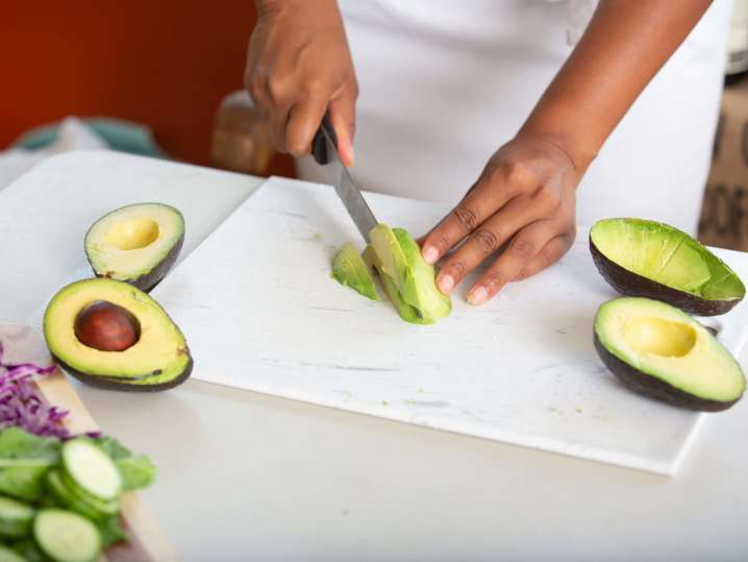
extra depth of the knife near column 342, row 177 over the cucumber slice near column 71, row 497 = 32.1 centimetres
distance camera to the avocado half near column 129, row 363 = 103.2 centimetres
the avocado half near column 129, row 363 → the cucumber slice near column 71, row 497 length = 13.4 centimetres
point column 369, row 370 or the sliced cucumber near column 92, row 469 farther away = point column 369, row 370
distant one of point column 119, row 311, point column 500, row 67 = point column 500, row 67
